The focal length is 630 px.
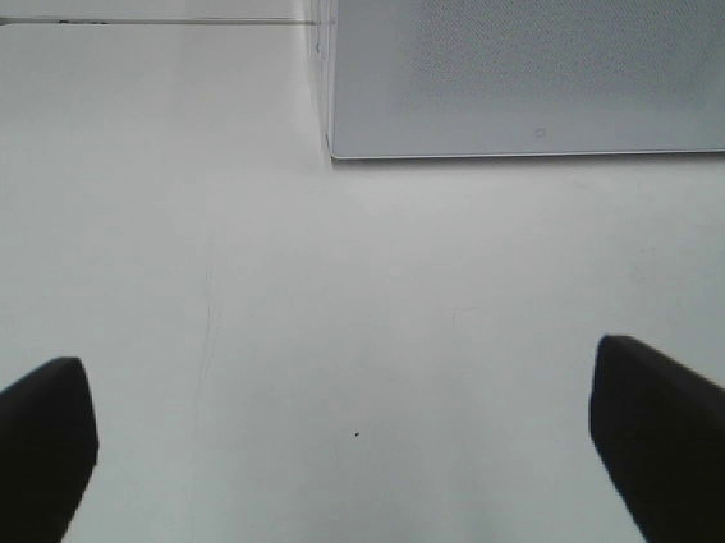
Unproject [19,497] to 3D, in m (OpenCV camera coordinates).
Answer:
(-0.052, 0.034, 0.097)

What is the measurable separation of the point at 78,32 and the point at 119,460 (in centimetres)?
49.4

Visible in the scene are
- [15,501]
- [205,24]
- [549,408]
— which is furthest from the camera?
[205,24]

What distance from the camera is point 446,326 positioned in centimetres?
44.2

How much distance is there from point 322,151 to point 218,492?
0.997ft

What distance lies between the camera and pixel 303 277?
464 mm

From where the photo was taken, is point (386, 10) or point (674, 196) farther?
point (674, 196)

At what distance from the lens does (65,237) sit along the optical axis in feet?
1.569

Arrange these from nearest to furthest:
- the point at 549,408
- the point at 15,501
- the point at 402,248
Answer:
the point at 15,501 → the point at 549,408 → the point at 402,248

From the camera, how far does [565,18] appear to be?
0.440 m

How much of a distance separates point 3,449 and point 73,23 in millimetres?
702

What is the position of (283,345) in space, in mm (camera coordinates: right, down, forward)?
(-53, 50, 426)

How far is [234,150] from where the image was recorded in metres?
0.551

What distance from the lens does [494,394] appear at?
411mm

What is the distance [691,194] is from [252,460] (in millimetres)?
415

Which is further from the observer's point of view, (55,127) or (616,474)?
(55,127)

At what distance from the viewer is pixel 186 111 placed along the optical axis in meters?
0.583

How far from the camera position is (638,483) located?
11.0 cm

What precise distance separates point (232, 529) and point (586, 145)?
0.405 meters

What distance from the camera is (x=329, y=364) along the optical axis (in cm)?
41.9

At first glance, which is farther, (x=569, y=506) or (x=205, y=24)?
(x=205, y=24)

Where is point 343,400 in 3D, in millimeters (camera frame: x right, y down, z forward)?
(-12, 81, 403)

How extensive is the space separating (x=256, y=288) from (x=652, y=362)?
0.370 metres
